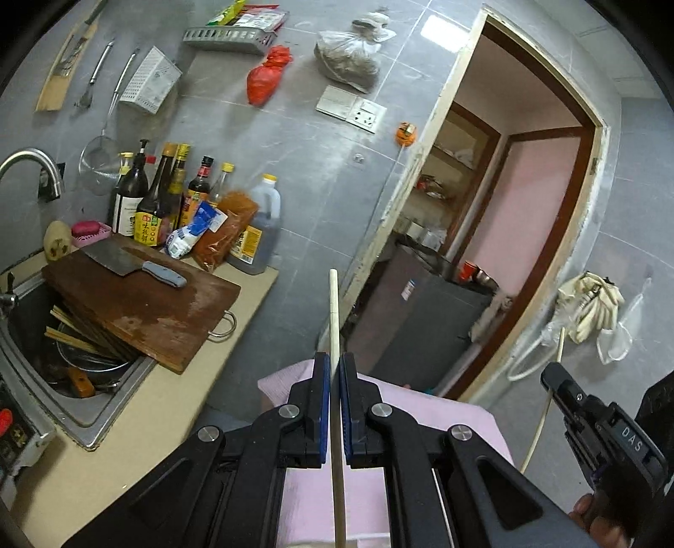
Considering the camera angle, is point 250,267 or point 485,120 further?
point 485,120

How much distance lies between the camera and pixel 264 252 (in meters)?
0.65

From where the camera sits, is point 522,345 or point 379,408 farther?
point 522,345

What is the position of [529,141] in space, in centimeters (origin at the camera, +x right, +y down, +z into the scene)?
(138.0, -106.7, 118.4)

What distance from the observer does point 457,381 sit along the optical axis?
1.10 meters

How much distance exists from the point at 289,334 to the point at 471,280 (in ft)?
3.40

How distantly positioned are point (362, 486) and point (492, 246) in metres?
1.65

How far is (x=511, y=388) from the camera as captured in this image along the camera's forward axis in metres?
0.89

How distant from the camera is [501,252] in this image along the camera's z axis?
1.34m

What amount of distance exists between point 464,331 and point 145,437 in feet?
4.62

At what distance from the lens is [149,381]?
0.869 ft

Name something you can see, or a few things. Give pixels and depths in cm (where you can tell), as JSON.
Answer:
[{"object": "cutting board", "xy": [160, 312], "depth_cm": 34.6}, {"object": "sink", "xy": [110, 396]}]

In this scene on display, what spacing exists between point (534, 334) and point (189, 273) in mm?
1178

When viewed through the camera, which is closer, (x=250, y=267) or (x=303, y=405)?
(x=303, y=405)

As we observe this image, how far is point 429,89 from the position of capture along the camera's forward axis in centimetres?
52.1

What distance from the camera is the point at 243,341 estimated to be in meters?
0.84

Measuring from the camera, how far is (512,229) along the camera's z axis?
1.28 m

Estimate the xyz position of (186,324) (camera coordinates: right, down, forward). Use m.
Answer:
(-0.226, 0.047, 0.354)
